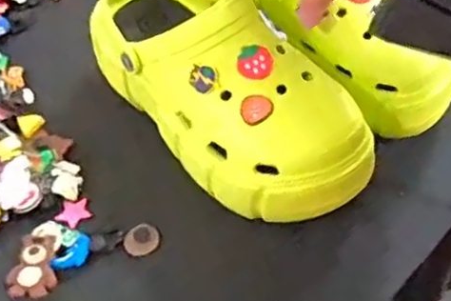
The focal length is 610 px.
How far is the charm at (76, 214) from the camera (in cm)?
45.9
